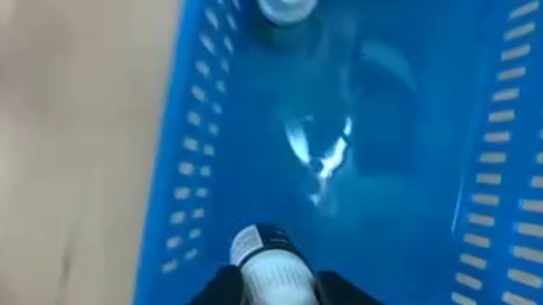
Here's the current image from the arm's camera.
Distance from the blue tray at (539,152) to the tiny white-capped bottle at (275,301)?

~10.3 cm

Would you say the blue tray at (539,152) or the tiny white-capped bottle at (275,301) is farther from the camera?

the blue tray

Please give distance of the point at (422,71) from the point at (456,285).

~7.6 cm

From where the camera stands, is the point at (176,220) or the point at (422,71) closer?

the point at (176,220)

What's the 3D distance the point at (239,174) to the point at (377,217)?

~5.2 cm

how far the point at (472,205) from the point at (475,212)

~0.4 cm

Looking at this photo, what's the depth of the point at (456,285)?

~17.5 cm

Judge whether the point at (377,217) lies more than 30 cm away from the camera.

no

